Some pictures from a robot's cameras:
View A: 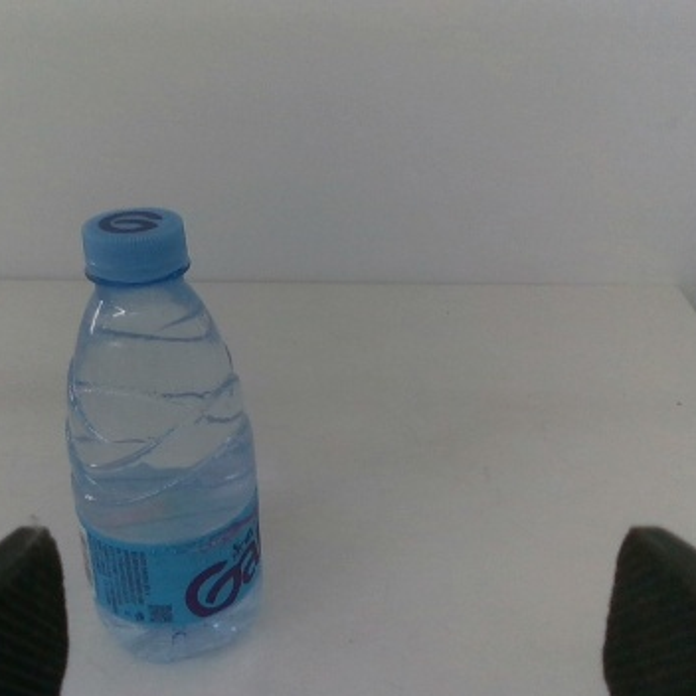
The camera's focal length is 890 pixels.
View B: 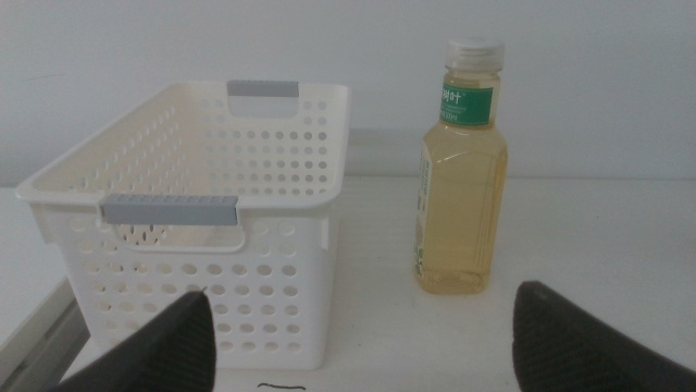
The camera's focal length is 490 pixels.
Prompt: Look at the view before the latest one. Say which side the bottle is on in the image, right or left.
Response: Left

